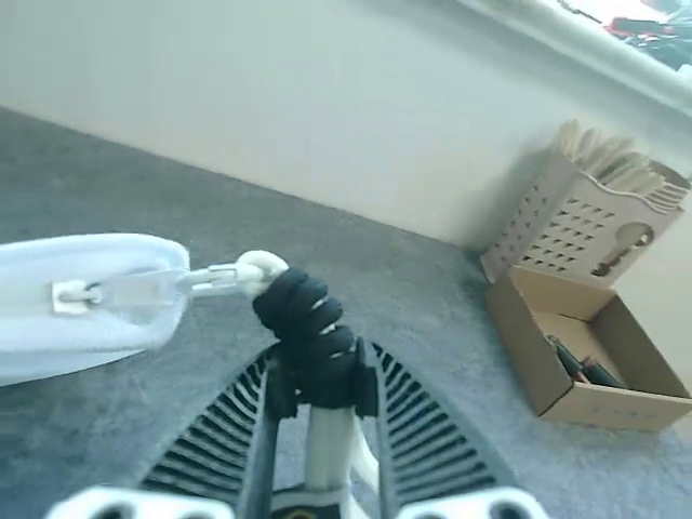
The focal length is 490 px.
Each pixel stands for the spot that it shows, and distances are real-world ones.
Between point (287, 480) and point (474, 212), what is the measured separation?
0.430 m

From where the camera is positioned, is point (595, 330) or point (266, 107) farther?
point (595, 330)

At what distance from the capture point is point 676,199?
58.8 cm

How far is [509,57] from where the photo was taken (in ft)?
1.663

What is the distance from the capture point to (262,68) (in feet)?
1.568

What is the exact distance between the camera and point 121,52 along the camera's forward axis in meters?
0.448

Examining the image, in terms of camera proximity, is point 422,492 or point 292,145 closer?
point 422,492

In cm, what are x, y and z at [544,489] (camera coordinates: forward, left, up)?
(37.9, -14.3, -17.7)

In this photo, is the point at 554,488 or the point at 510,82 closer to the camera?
the point at 554,488

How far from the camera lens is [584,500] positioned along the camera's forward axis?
388 millimetres

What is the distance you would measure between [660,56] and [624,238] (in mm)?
206

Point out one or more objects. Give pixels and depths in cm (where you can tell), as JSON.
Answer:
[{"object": "black cord", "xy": [304, 319]}, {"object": "plain cream wall", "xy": [325, 96], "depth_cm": 50.5}, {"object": "pale perforated holder", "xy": [562, 216], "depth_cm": 55.1}, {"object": "open cardboard box", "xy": [637, 407], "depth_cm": 46.4}, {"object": "slider", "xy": [71, 293]}]

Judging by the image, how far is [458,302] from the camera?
1.739 feet

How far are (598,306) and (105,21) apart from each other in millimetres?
636

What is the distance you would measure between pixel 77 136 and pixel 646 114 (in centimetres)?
61.8

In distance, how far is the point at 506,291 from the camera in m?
0.535

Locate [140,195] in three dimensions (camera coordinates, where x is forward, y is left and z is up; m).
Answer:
(0.441, 0.198, 0.059)

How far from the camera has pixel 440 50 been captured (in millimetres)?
493
